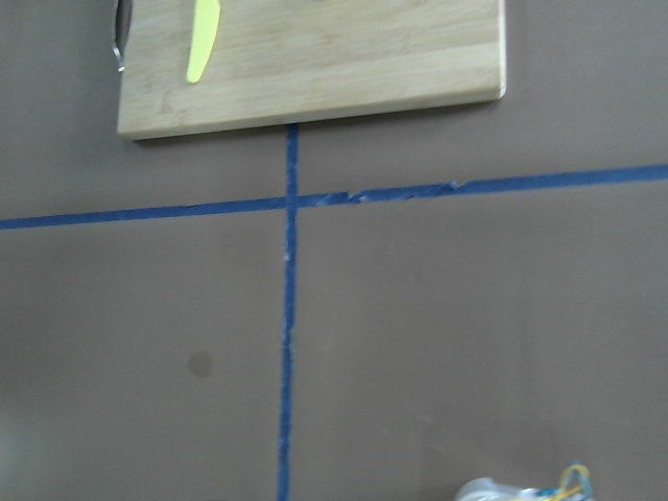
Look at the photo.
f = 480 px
From the lens, point (461, 120) is about 0.364 m away.
From the lens, point (166, 303) is about 0.421 m away.
From the lens, point (198, 44) is about 0.422 m away.
From the lens, point (407, 40) is about 0.367 m away.
From the lens, point (50, 445) is about 0.438 m away.
From the lens, point (9, 373) is about 0.462 m away.
The z-distance from the camera to point (374, 124) is 0.384 m.
Between point (407, 40) and point (50, 445), the distance is 0.467 m.
